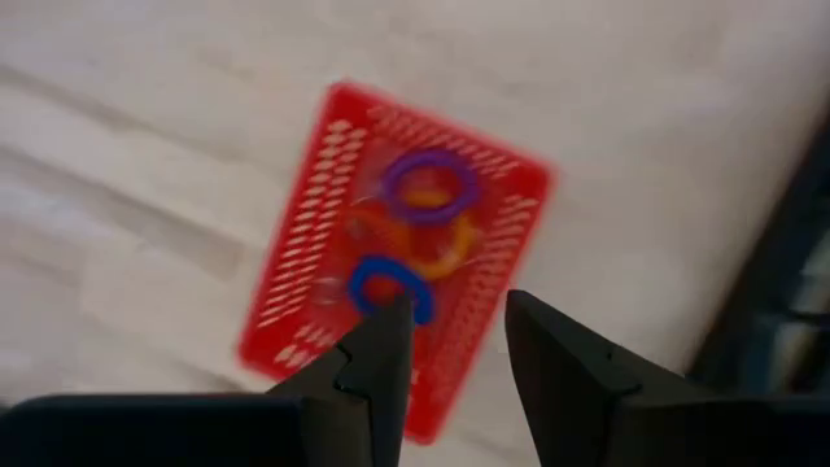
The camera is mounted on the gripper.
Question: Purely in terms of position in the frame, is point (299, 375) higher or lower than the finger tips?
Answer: Point (299, 375) is lower in the frame.

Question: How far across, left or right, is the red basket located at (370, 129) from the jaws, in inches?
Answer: Something like 1.4 in left.

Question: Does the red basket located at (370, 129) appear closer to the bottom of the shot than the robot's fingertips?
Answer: No.

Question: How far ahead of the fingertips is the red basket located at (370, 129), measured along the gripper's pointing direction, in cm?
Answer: 14.1 cm ahead.

